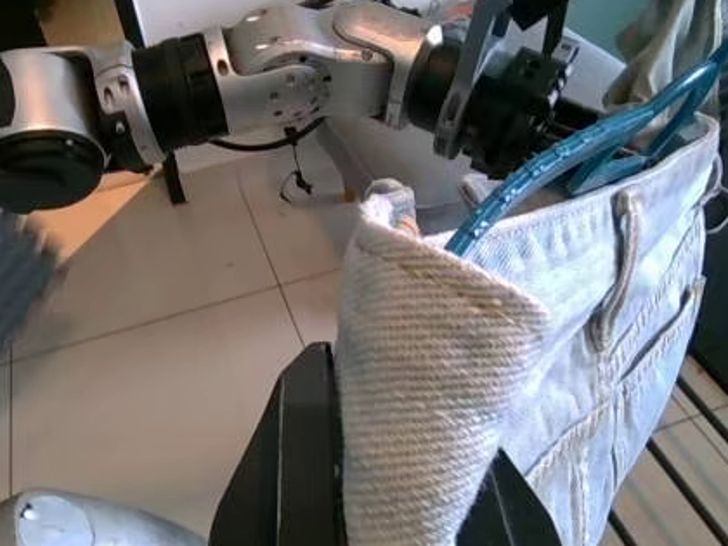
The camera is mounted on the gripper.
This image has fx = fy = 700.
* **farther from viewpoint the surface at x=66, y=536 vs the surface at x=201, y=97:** the surface at x=66, y=536
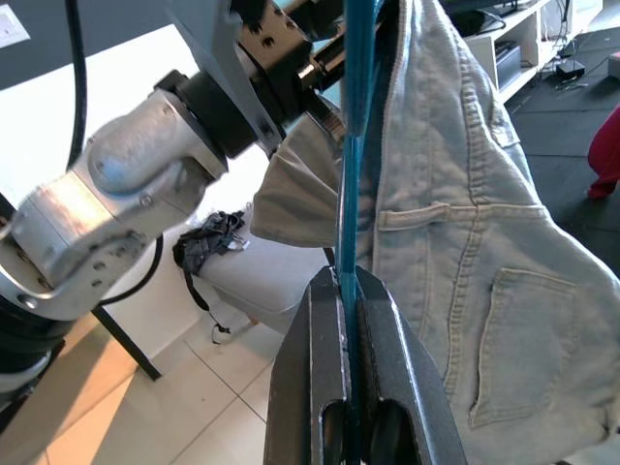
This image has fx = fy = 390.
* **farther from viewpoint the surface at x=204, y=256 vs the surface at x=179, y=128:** the surface at x=204, y=256
